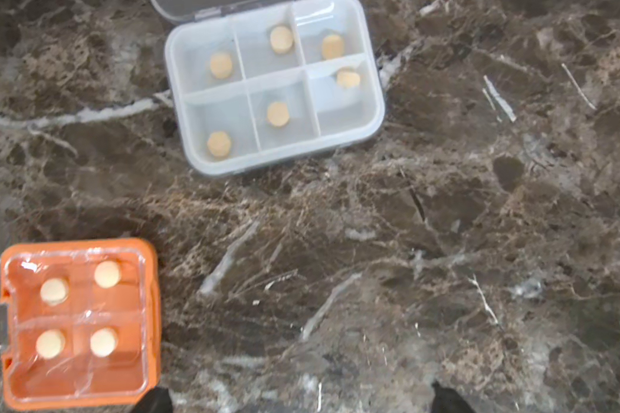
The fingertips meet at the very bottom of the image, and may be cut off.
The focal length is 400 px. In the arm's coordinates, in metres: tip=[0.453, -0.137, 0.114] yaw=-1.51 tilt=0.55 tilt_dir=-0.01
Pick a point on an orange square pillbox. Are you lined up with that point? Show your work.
Orange square pillbox: pixel (82, 324)
Going straight down, the gripper lands at: (291, 315)
Error right in the image ≈ -0.097 m
Error up in the image ≈ 0.000 m
Image right, in the arm's axes = (cos(yaw), sin(yaw)) = (cos(-1.51), sin(-1.51)) = (0.061, -0.998)
Image up, in the arm's axes = (-sin(yaw), cos(yaw)) = (0.998, 0.061)
Move = error right × image right + error up × image up = -0.097 × (0.061, -0.998) + 0.000 × (0.998, 0.061) = (-0.006, 0.097) m
Target = tip + move = (0.453, -0.137) + (-0.006, 0.097) = (0.447, -0.040) m
Length of the move = √((-0.006)² + 0.097²) = 0.097 m
Lined up (within 0.02 m)? 0.097 ≥ 0.02, so no
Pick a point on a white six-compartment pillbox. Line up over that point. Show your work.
White six-compartment pillbox: pixel (274, 80)
Going straight down, the gripper lands at: (291, 315)
Error right in the image ≈ -0.008 m
Error up in the image ≈ 0.104 m
Image right, in the arm's axes = (cos(yaw), sin(yaw)) = (cos(-1.51), sin(-1.51)) = (0.061, -0.998)
Image up, in the arm's axes = (-sin(yaw), cos(yaw)) = (0.998, 0.061)
Move = error right × image right + error up × image up = -0.008 × (0.061, -0.998) + 0.104 × (0.998, 0.061) = (0.103, 0.014) m
Target = tip + move = (0.453, -0.137) + (0.103, 0.014) = (0.556, -0.123) m
Length of the move = √(0.103² + 0.014²) = 0.104 m
Lined up already (within 0.02 m)? 0.104 ≥ 0.02, so no
